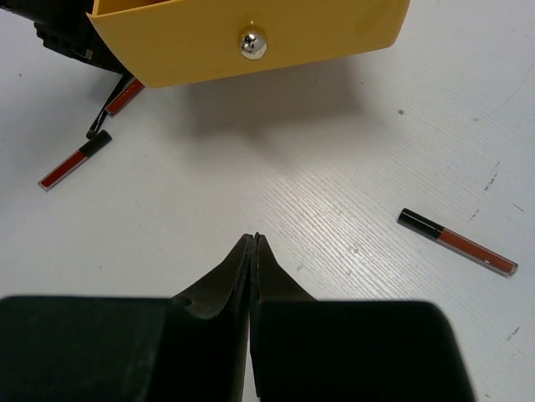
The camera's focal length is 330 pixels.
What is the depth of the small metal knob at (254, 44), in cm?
24.4
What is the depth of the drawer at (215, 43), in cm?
25.6
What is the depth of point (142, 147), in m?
0.397
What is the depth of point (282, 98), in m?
0.381
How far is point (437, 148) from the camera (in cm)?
33.0
